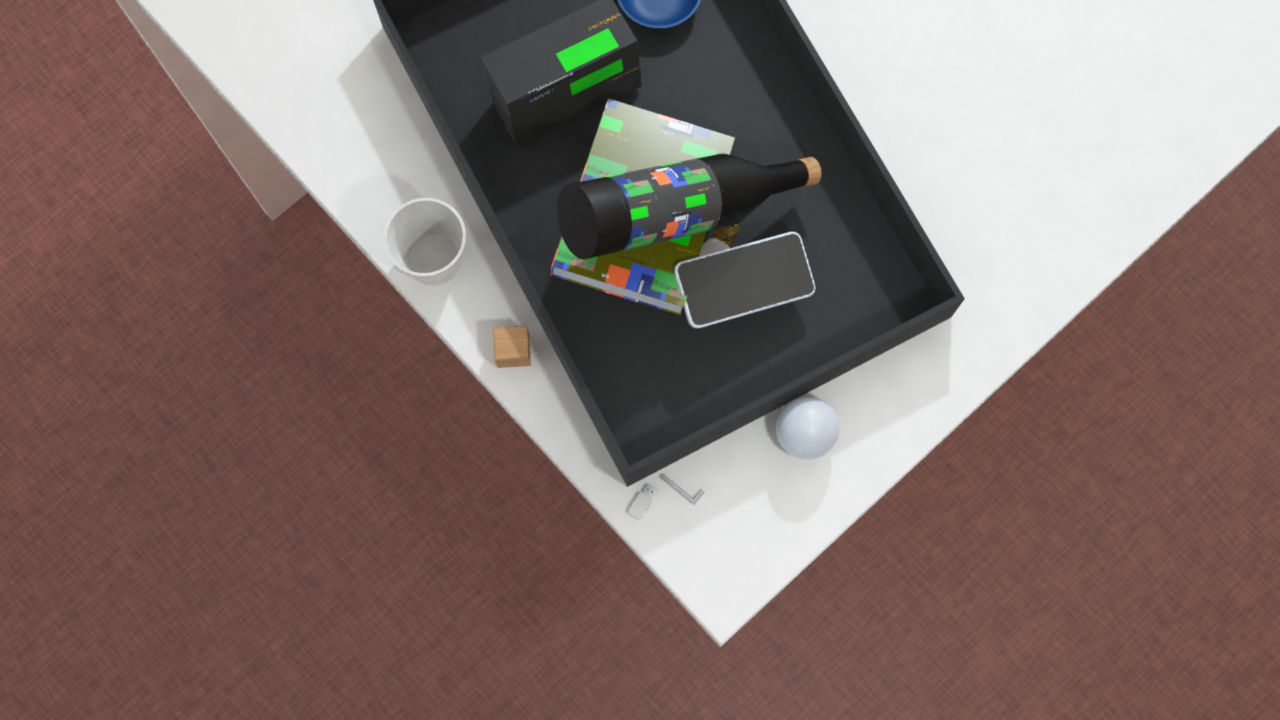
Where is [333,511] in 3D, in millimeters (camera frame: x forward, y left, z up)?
(2605, 503, -249)

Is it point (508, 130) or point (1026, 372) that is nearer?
point (508, 130)

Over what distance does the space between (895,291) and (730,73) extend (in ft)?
1.023

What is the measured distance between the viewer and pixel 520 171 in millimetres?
1769

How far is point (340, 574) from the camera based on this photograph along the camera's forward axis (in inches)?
101.61

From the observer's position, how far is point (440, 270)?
5.454 feet

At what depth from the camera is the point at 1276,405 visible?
264.6 cm

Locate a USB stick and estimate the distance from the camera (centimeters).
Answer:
[642, 502], 167.4 centimeters

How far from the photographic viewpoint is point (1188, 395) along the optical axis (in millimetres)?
2651

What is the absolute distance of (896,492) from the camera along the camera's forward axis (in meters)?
2.612

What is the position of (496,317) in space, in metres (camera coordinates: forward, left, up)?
(1.732, 0.157, 0.046)

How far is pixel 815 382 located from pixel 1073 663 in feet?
3.649

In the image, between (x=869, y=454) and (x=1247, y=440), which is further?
(x=1247, y=440)

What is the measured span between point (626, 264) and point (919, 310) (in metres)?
0.330

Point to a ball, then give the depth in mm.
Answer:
[808,428], 1636 mm

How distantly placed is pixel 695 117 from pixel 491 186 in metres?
0.242

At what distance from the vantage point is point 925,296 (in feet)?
5.691

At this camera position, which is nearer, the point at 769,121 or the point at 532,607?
the point at 769,121

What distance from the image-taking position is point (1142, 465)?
8.604 feet
